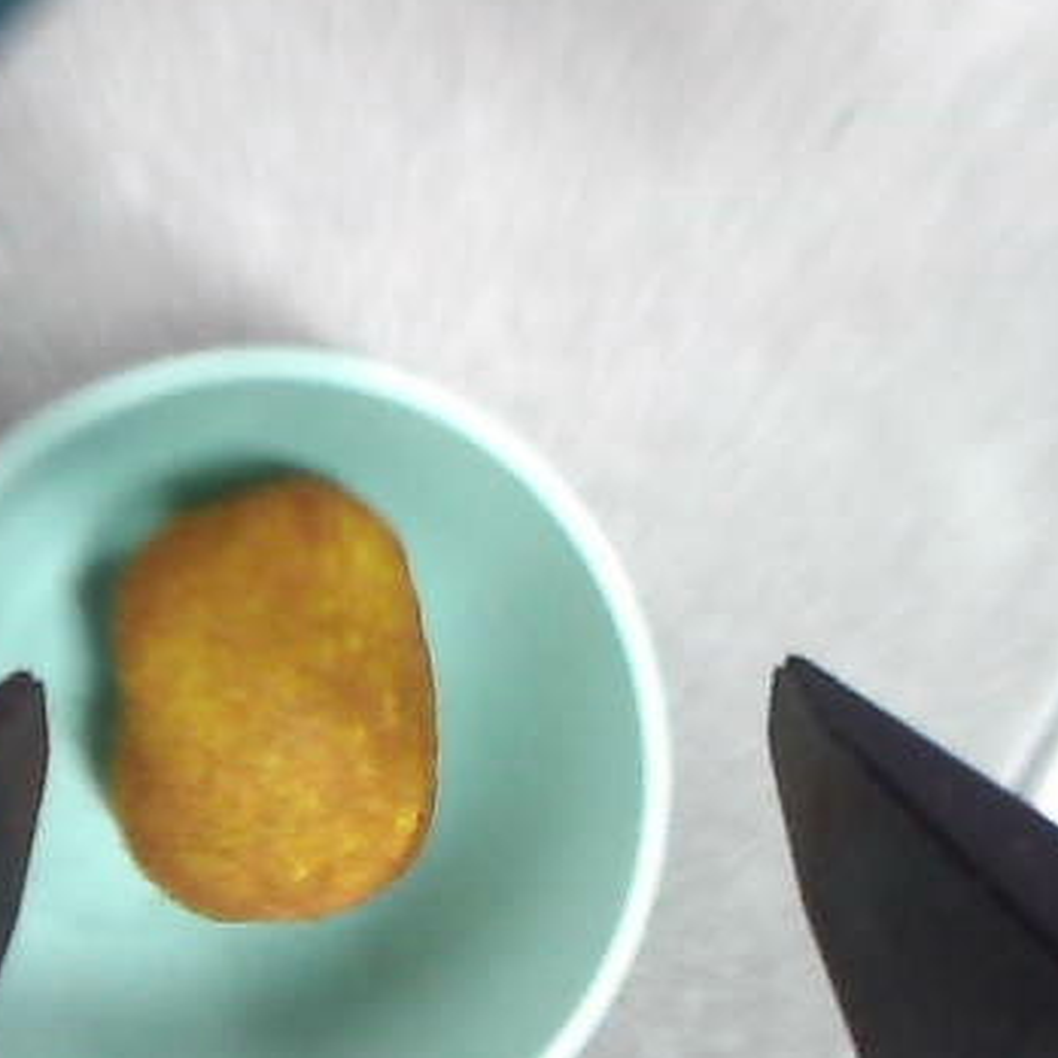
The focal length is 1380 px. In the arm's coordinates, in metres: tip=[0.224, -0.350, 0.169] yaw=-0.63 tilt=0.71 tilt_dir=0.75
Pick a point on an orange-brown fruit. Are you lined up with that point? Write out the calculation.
Orange-brown fruit: pixel (275, 694)
Spot straight below the gripper: (325, 772)
Offset right in the picture: about -0.009 m
Offset up in the picture: about 0.011 m
Picture right, in the arm's axes = (cos(yaw), sin(yaw)) = (cos(-0.63), sin(-0.63)) = (0.808, -0.589)
Picture up, in the arm's axes = (-sin(yaw), cos(yaw)) = (0.589, 0.808)
Move = offset right * picture right + offset up * picture up = -0.009 * (0.808, -0.589) + 0.011 * (0.589, 0.808) = (-0.001, 0.014) m
Target = tip + move = (0.224, -0.350) + (-0.001, 0.014) = (0.223, -0.336) m
Length of the move = sqrt((-0.001)^2 + 0.014^2) = 0.014 m
Lined up (within 0.02 m)? 0.014 < 0.02, so yes
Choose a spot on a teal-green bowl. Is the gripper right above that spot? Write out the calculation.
Teal-green bowl: pixel (560, 649)
Spot straight below the gripper: (325, 772)
Offset right in the picture: about 0.040 m
Offset up in the picture: about 0.021 m
Picture right, in the arm's axes = (cos(yaw), sin(yaw)) = (cos(-0.63), sin(-0.63)) = (0.808, -0.589)
Picture up, in the arm's axes = (-sin(yaw), cos(yaw)) = (0.589, 0.808)
Move = offset right * picture right + offset up * picture up = 0.040 * (0.808, -0.589) + 0.021 * (0.589, 0.808) = (0.045, -0.007) m
Target = tip + move = (0.224, -0.350) + (0.045, -0.007) = (0.269, -0.357) m
Length of the move = sqrt(0.045^2 + (-0.007)^2) = 0.046 m
Lined up (within 0.02 m)? 0.046 >= 0.02, so no
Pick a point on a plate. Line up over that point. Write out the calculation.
Plate: pixel (10, 591)
Spot straight below the gripper: (325, 772)
Offset right in the picture: about -0.054 m
Offset up in the picture: about 0.033 m
Picture right, in the arm's axes = (cos(yaw), sin(yaw)) = (cos(-0.63), sin(-0.63)) = (0.808, -0.589)
Picture up, in the arm's axes = (-sin(yaw), cos(yaw)) = (0.589, 0.808)
Move = offset right * picture right + offset up * picture up = -0.054 * (0.808, -0.589) + 0.033 * (0.589, 0.808) = (-0.024, 0.058) m
Target = tip + move = (0.224, -0.350) + (-0.024, 0.058) = (0.200, -0.292) m
Length of the move = sqrt((-0.024)^2 + 0.058^2) = 0.063 m
Lined up before the move (within 0.02 m)? 0.063 >= 0.02, so no
